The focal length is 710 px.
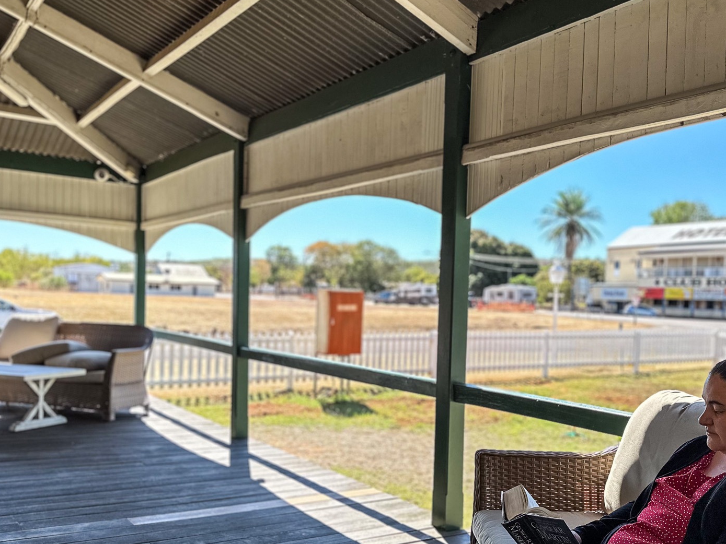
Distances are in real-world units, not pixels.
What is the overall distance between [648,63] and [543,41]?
0.71m

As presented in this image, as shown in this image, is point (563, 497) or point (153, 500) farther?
point (153, 500)

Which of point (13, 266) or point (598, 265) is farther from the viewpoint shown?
point (598, 265)

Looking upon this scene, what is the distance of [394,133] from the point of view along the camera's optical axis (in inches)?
186

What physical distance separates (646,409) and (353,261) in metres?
27.2

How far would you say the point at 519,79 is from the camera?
3.74m

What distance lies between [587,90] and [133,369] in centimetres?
592

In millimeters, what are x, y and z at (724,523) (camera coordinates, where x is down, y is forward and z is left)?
(609, 1626, -874)

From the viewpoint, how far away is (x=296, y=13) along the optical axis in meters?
4.57

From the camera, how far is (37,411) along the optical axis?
23.8 feet

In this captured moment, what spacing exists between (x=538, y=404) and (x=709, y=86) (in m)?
1.71

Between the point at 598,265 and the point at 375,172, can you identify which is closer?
the point at 375,172

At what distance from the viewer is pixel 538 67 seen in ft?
11.9

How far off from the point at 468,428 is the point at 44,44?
985cm

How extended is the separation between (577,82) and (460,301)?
56.2 inches

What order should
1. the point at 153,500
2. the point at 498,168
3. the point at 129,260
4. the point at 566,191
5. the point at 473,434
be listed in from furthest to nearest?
the point at 566,191
the point at 129,260
the point at 473,434
the point at 153,500
the point at 498,168

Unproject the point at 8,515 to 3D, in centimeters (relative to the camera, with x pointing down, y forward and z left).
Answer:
(146, 429, 211)

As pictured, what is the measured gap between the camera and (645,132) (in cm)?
305

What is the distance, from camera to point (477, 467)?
9.61 feet

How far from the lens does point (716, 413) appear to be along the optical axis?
1.79 metres

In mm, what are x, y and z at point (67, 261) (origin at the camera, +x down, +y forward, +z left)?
(-276, 22537, 9073)

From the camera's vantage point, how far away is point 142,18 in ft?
17.4

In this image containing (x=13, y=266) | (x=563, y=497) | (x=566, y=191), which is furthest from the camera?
(x=566, y=191)
